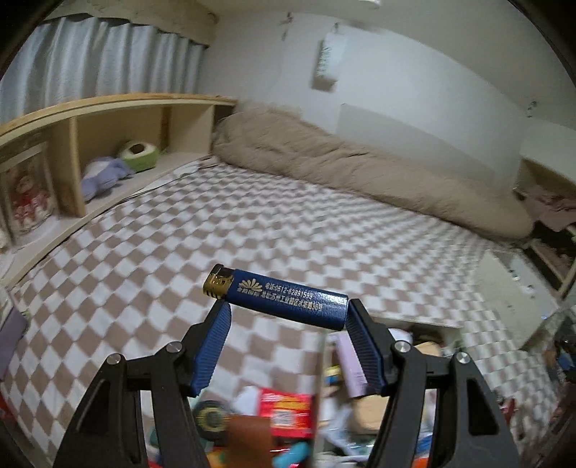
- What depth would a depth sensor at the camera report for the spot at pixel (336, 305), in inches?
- roughly 4.3 in
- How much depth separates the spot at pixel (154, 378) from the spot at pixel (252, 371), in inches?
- roughly 7.6 in
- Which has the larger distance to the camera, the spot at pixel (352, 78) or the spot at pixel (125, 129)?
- the spot at pixel (352, 78)
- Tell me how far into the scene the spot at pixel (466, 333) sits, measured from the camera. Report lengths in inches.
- roughly 13.1 in
